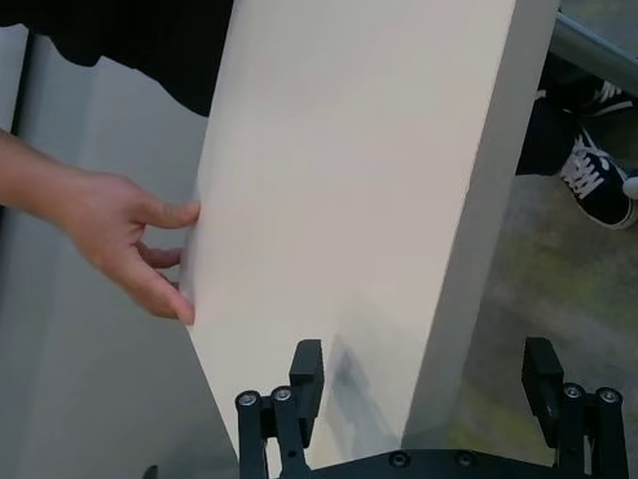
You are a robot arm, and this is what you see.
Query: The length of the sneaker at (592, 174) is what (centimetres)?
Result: roughly 17.4 cm
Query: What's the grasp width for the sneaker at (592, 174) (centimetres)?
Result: roughly 9.8 cm
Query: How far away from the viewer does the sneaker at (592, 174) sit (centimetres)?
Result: roughly 95.0 cm
